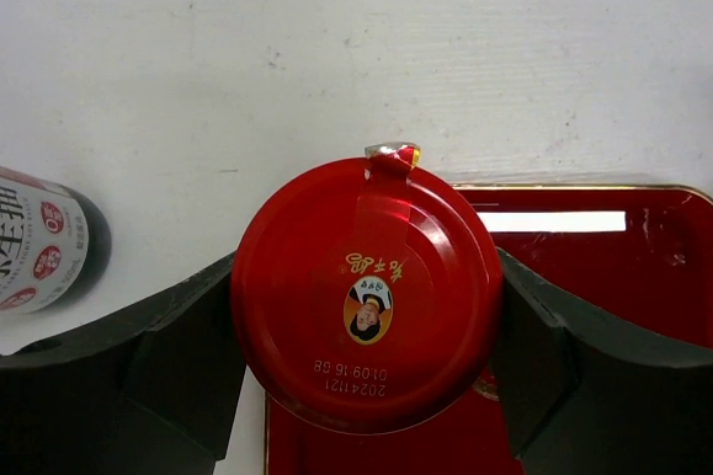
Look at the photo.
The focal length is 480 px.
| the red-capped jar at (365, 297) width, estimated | 64 mm. |
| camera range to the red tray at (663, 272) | 259 mm. |
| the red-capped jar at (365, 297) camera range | 110 mm. |
